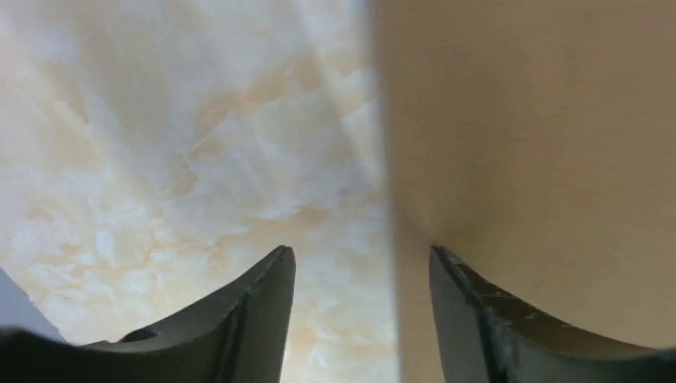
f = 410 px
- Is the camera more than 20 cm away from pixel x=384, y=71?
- nope
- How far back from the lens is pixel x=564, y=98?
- 13.3 cm
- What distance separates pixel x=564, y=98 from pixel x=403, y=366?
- 13.5 cm
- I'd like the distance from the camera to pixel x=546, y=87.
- 13.2 cm
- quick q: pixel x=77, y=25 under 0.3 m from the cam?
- yep
